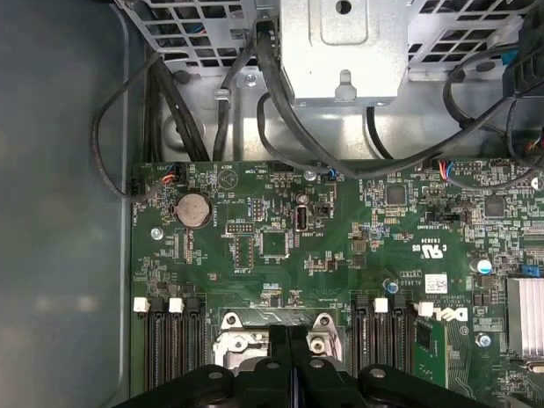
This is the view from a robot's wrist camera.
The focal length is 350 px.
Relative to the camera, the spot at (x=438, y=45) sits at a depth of 19.9 cm.
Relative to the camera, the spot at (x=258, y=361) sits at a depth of 11.5 cm.
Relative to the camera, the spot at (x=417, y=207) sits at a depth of 21.1 cm.
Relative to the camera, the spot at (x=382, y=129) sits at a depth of 22.7 cm.
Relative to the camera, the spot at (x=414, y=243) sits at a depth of 20.9 cm.
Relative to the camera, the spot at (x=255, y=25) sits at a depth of 15.9 cm.
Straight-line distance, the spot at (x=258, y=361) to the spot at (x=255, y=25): 14.1 cm.
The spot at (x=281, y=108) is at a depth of 15.1 cm.
